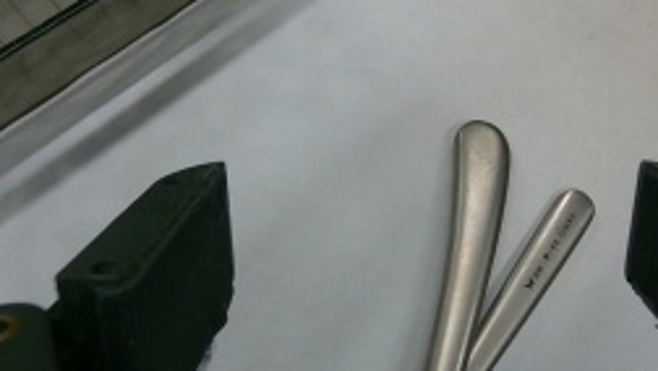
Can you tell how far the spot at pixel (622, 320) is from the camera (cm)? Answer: 17.1 cm
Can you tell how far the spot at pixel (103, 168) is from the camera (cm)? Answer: 18.2 cm
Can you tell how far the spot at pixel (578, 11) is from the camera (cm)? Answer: 19.9 cm
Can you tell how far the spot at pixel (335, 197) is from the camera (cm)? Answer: 18.1 cm
